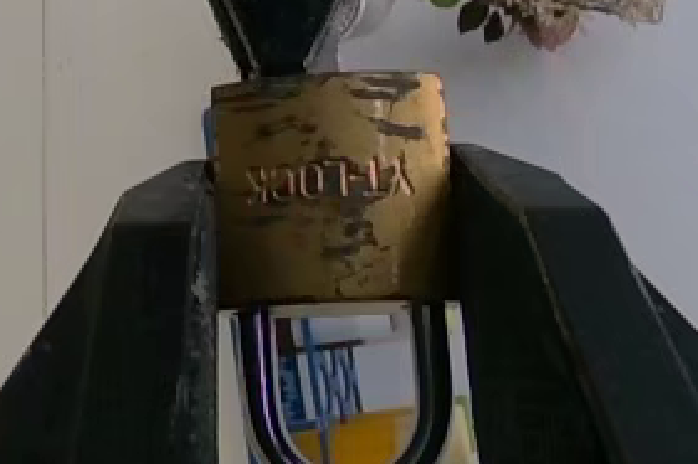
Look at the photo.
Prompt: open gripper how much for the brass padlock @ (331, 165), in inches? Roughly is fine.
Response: 1 in.

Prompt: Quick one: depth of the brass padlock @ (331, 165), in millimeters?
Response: 96 mm.

